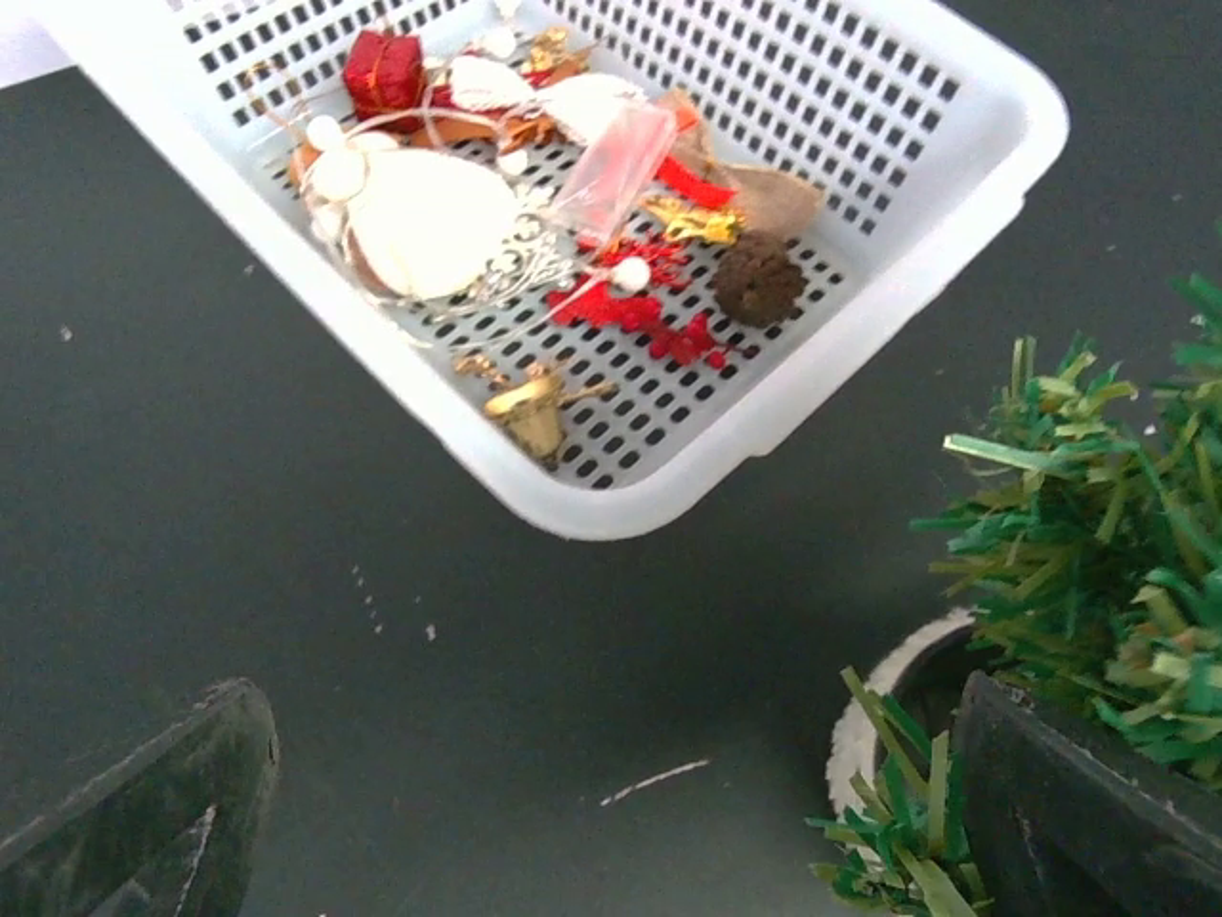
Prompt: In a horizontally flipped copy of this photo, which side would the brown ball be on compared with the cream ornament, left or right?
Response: Left.

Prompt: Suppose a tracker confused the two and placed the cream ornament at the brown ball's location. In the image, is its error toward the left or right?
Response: Right.

